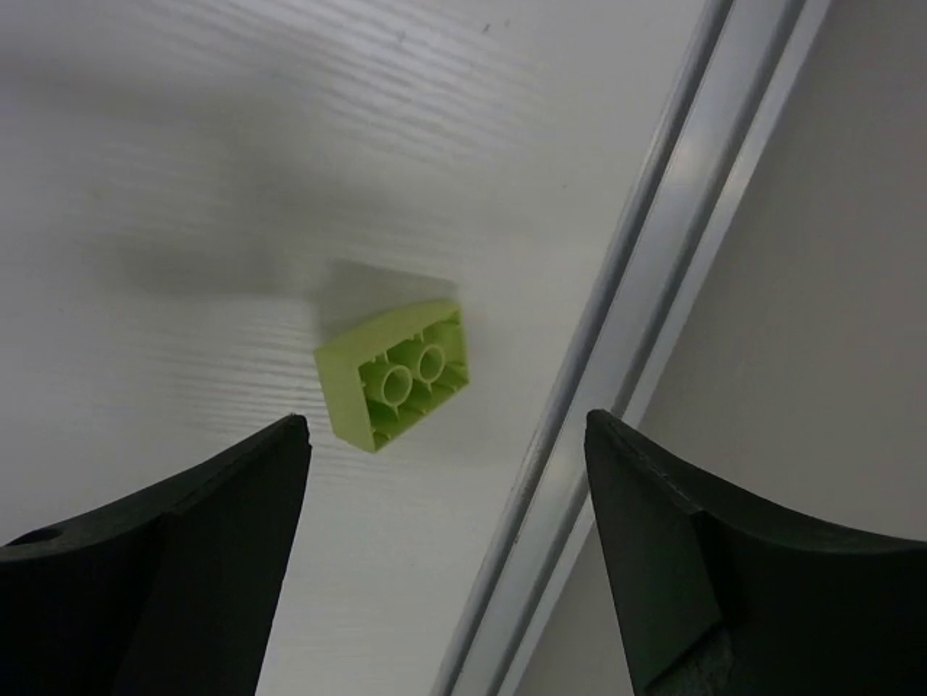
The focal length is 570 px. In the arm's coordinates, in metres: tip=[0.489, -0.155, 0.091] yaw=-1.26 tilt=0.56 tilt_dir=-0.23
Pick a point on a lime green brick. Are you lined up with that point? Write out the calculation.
Lime green brick: pixel (397, 366)
Going straight down, the gripper lands at: (413, 368)
Offset right in the picture ~ -0.005 m
Offset up in the picture ~ 0.003 m
Picture right, in the arm's axes = (cos(yaw), sin(yaw)) = (cos(-1.26), sin(-1.26)) = (0.306, -0.952)
Picture up, in the arm's axes = (-sin(yaw), cos(yaw)) = (0.952, 0.306)
Move = offset right * picture right + offset up * picture up = -0.005 * (0.306, -0.952) + 0.003 * (0.952, 0.306) = (0.001, 0.006) m
Goal = tip + move = (0.489, -0.155) + (0.001, 0.006) = (0.490, -0.149) m
Length of the move = sqrt(0.001**2 + 0.006**2) = 0.006 m
Lined up (within 0.02 m)? 0.006 < 0.02, so yes
